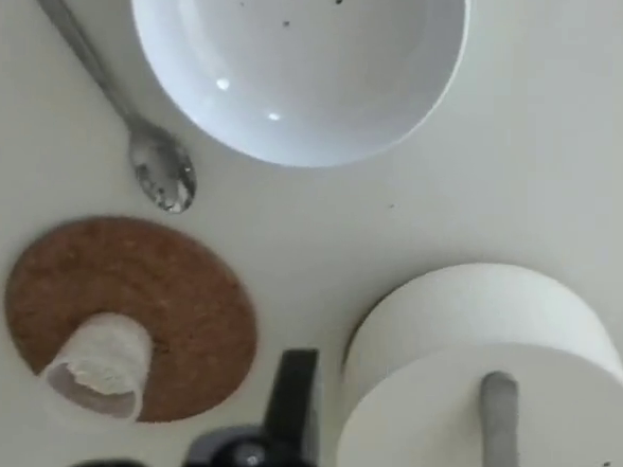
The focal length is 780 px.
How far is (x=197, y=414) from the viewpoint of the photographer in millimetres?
638

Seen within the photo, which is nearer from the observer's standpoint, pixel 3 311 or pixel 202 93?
pixel 202 93

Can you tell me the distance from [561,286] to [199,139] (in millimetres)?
265

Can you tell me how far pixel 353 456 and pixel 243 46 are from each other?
0.263 m

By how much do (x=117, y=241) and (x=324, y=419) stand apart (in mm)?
222

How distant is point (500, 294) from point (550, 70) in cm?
14.5

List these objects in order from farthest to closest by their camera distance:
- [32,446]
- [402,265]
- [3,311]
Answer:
[32,446] → [3,311] → [402,265]

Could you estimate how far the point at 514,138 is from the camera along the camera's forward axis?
0.510 metres

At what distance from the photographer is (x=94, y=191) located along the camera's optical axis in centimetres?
55.0

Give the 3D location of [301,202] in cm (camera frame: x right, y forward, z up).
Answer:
(-0.6, 54.4, 2.1)

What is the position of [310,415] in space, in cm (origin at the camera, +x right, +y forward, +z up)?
(0.0, 13.4, -3.2)

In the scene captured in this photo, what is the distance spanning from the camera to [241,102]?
1.592ft

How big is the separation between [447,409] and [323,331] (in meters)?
0.155

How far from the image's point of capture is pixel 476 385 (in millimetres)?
450

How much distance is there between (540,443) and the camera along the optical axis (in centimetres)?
46.6

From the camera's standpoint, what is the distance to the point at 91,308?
1.928 feet

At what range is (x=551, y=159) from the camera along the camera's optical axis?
0.514 m

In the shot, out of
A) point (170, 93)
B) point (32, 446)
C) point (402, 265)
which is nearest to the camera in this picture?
point (170, 93)

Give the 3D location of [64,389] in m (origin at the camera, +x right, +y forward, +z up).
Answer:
(-0.176, 0.569, -0.113)

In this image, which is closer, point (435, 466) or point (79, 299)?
point (435, 466)

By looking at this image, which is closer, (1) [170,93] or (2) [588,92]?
(1) [170,93]

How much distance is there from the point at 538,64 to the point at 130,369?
1.146ft

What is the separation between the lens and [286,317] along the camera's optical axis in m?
0.589
